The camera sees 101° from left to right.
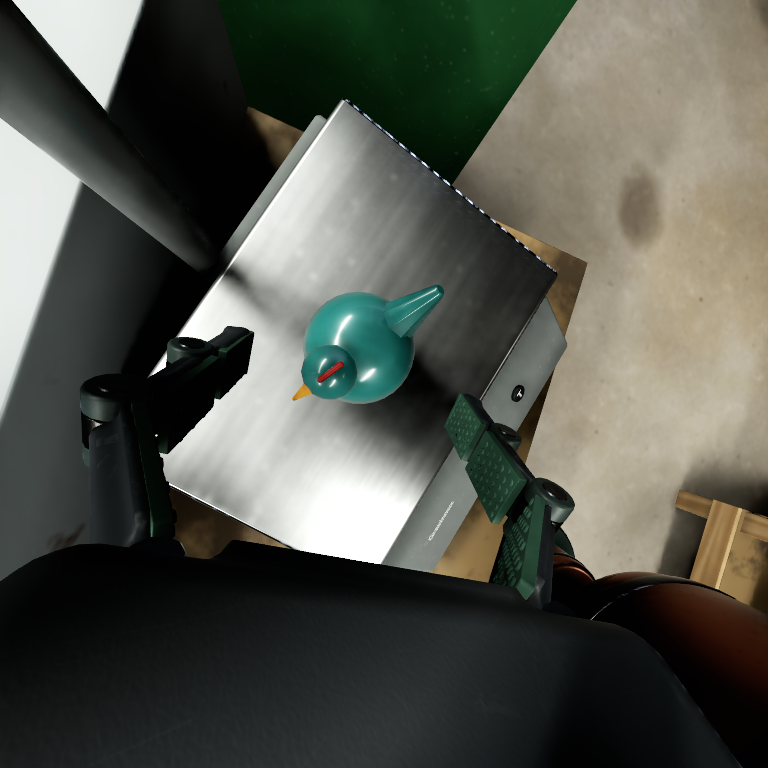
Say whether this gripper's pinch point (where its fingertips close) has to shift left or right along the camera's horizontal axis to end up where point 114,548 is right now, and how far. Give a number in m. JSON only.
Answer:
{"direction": "left", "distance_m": 0.019}

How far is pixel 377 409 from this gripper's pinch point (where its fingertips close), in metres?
0.087

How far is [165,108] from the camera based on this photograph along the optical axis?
21.5 centimetres

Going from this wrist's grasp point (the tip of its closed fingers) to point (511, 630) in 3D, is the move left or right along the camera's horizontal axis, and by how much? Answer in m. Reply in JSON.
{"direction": "right", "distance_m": 0.032}

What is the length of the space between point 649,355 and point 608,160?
902 mm

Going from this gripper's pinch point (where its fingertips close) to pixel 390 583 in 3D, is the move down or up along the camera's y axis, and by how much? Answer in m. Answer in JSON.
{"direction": "down", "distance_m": 0.028}

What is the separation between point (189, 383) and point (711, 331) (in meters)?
2.223

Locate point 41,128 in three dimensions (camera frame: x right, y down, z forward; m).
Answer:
(-0.113, -0.084, 0.104)

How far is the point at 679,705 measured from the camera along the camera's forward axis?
43mm

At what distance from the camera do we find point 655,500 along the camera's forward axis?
5.001 ft

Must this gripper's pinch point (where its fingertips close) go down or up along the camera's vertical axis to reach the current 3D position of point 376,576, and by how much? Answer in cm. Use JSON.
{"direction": "down", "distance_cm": 2.8}

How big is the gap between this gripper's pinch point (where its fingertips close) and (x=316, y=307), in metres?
0.103

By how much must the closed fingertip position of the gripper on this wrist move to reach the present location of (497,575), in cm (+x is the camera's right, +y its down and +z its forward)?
(5.1, 5.8, -7.0)

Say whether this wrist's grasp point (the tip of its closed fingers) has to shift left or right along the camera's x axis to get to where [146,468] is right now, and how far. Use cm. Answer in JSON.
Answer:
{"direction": "left", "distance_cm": 3.8}

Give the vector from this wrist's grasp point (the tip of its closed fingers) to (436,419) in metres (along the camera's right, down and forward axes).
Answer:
(0.058, 0.027, 0.094)

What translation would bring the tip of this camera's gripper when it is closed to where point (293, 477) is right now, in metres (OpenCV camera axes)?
(-0.056, 0.070, 0.075)

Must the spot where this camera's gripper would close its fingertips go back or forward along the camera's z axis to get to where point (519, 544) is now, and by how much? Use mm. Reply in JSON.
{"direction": "back", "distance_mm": 76}

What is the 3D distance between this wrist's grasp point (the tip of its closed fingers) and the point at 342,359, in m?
0.018

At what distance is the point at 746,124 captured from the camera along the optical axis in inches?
60.38

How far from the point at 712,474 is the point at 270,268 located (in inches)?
89.14
